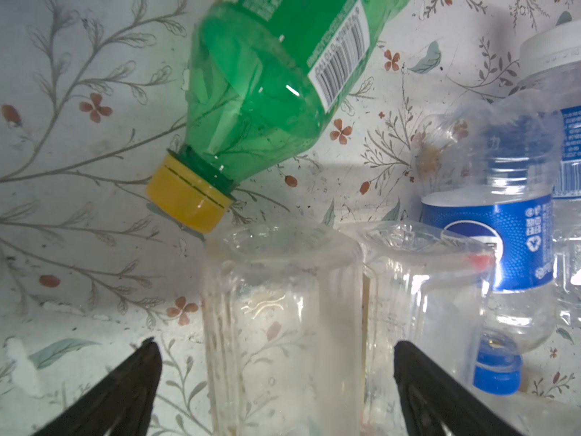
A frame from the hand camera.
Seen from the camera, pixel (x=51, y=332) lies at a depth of 11.4 centimetres.
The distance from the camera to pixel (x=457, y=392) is 6.8 centimetres.
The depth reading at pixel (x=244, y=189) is 13.2 centimetres.
